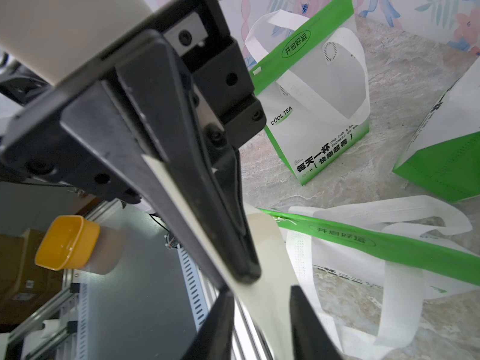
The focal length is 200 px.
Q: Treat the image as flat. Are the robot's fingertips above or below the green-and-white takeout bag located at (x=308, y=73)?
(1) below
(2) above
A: (1)
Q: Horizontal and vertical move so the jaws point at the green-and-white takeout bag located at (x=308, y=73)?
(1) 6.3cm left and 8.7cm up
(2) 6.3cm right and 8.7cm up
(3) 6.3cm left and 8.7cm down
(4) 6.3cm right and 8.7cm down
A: (2)
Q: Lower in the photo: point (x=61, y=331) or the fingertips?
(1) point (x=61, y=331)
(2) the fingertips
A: (1)
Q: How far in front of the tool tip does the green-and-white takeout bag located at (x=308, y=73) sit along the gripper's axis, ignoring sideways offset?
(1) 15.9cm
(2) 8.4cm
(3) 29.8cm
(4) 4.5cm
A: (3)
